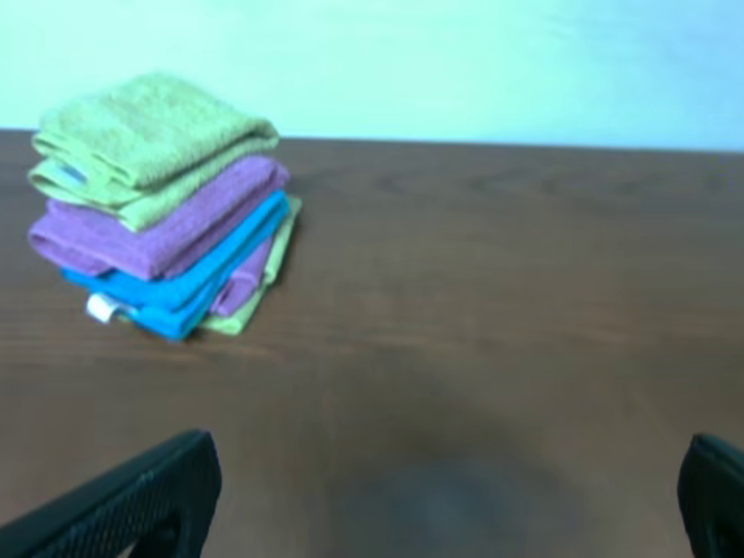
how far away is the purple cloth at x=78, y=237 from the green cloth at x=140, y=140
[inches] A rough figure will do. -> Roughly 3 inches in a straight line.
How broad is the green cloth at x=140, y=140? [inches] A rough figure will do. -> It measures about 6 inches.
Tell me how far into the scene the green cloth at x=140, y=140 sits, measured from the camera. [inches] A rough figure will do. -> About 14 inches from the camera.
